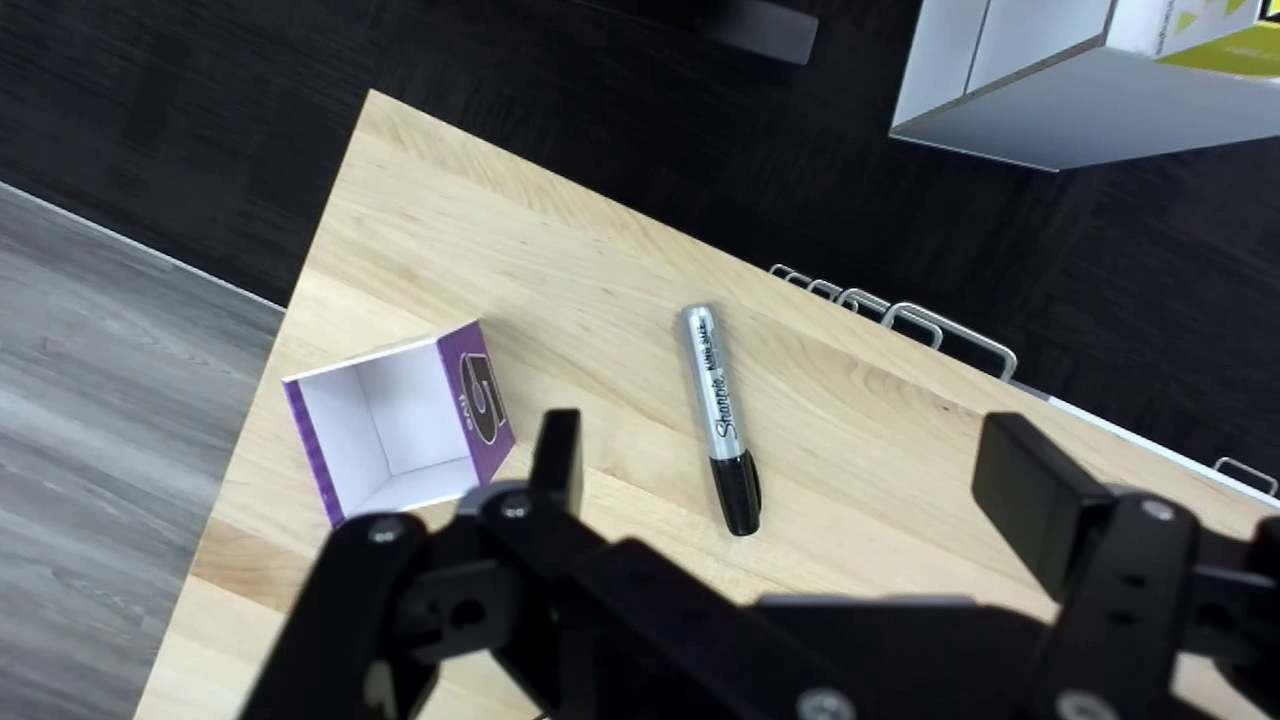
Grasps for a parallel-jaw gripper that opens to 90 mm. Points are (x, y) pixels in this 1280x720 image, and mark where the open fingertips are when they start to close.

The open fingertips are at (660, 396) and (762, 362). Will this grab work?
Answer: Yes

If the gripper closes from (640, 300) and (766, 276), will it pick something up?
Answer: No

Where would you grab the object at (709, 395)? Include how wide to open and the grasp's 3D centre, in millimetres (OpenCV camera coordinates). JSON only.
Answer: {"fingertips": [[685, 425], [753, 409]], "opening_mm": 41, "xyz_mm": [44, 33, 434]}

